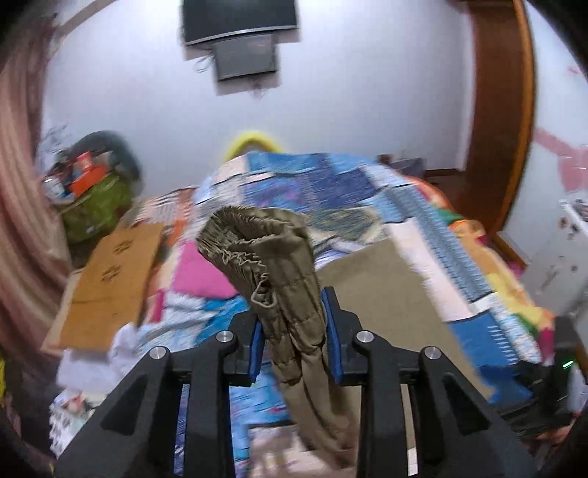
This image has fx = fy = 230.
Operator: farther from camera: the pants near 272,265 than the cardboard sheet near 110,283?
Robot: No
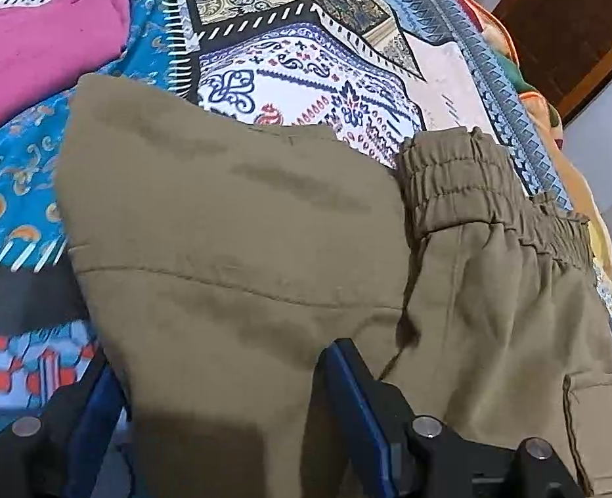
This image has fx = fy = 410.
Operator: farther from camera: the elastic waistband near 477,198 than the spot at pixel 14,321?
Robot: Yes
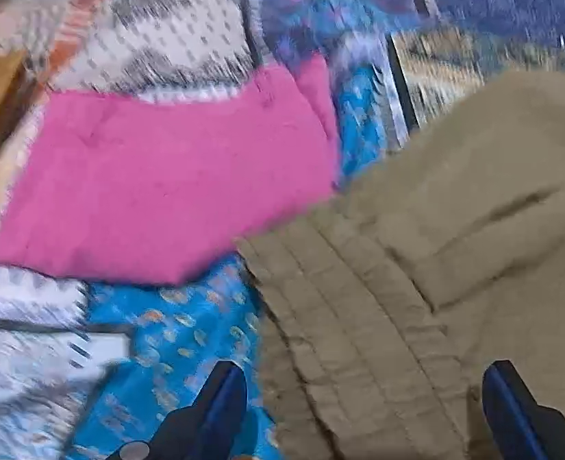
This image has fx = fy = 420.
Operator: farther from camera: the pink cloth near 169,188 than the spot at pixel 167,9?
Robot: No
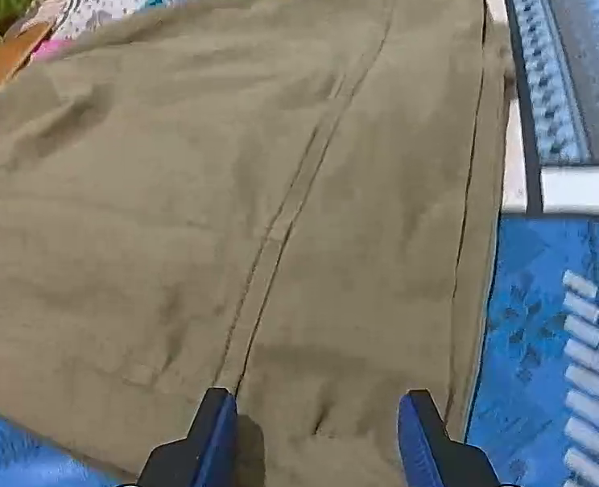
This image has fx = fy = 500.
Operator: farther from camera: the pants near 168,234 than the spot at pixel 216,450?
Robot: Yes
